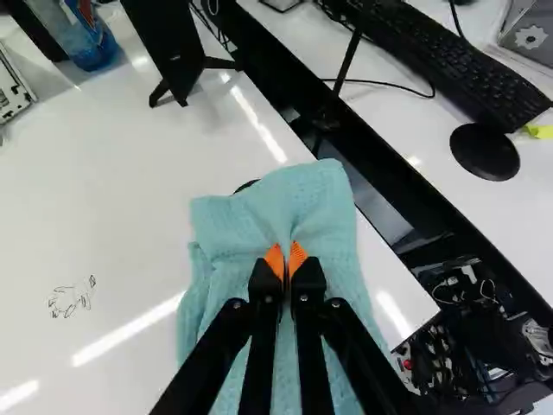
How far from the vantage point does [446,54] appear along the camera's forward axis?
0.962 feet

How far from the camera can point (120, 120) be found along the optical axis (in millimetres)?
302

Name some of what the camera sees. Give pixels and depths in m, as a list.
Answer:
- green towel [301,195]: 0.219 m
- dark scribble [73,299]: 0.214 m

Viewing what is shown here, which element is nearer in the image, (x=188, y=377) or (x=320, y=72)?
(x=188, y=377)

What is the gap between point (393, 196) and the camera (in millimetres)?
279

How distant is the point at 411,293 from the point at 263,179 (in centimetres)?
19.6

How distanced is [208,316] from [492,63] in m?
0.510

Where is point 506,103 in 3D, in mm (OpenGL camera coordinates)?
(288, 146, -259)

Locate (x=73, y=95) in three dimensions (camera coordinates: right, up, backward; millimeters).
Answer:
(-343, 196, -324)

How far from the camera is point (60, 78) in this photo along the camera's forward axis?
341 mm

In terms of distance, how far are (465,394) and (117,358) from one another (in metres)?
0.974

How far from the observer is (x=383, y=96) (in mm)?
301

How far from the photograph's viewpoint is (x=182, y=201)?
0.253m

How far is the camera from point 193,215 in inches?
8.90

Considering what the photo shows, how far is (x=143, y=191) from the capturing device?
25.9 centimetres

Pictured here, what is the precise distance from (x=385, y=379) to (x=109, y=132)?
0.408m

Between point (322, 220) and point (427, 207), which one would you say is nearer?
point (322, 220)

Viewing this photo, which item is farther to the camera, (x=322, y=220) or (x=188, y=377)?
(x=322, y=220)
